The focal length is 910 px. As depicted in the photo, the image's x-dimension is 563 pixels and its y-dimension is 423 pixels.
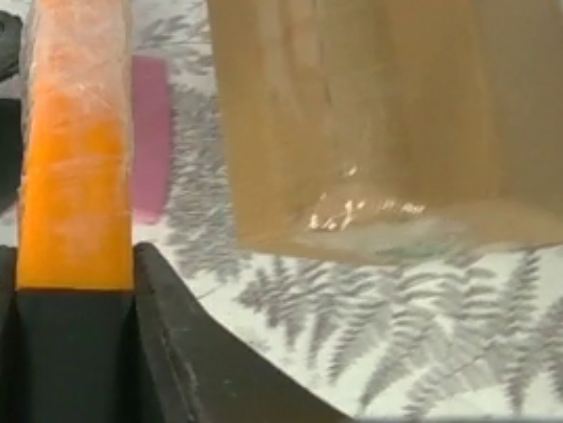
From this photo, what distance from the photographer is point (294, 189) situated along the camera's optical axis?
0.316 m

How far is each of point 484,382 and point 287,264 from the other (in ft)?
0.339

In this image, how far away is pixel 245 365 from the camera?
9.6 centimetres

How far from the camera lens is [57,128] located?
127mm

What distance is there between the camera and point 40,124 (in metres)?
0.128

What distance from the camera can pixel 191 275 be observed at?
483 mm

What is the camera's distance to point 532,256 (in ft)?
1.307

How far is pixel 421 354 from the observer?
0.417m

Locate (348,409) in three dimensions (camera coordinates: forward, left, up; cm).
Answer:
(43.1, -2.7, -8.9)

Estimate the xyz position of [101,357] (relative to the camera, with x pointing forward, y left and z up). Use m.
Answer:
(0.112, 0.023, -0.018)

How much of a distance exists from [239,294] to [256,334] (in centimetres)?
2.2

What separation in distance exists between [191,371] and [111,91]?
0.180 feet

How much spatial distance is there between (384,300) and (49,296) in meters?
0.322

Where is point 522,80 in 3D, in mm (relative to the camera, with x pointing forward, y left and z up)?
(319, -76, 44)

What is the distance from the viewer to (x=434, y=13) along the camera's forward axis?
0.295 metres

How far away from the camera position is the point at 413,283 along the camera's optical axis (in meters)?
0.422

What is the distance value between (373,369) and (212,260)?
0.330 ft

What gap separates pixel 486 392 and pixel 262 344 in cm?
10.7
